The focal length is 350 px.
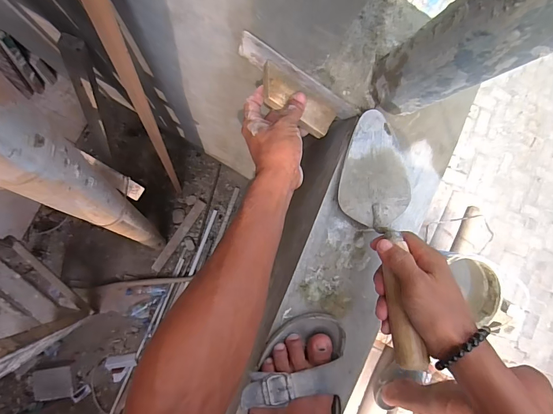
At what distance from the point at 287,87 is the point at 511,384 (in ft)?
1.203

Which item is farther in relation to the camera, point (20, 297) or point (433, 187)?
point (20, 297)

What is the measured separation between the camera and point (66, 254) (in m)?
1.810

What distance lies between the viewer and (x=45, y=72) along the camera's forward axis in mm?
1624

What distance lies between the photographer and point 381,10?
1.359 feet

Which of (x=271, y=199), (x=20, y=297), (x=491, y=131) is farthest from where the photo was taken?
(x=491, y=131)

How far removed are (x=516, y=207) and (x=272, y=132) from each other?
2681 mm

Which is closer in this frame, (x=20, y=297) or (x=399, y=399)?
(x=399, y=399)

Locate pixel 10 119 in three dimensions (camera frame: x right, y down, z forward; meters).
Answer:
(-0.214, -0.070, 0.282)

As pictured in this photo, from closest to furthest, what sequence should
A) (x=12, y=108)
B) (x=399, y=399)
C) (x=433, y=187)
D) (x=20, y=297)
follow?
(x=12, y=108), (x=433, y=187), (x=399, y=399), (x=20, y=297)

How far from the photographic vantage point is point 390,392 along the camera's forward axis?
0.882m

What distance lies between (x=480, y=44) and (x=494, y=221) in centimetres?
262.4

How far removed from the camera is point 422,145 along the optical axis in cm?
43.7

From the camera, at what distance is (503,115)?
2.361m

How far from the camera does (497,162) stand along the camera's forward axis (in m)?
2.385

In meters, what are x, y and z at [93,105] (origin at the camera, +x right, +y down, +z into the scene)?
(-0.545, -0.304, 1.049)

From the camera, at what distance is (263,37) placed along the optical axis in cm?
38.1

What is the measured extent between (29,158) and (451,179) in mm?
2513

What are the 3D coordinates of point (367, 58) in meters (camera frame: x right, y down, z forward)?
(0.107, -0.175, 0.414)

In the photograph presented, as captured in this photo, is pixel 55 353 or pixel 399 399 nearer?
pixel 399 399

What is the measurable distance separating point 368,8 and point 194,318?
38.7 centimetres

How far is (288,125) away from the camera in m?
0.391

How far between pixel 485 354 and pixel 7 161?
442 mm
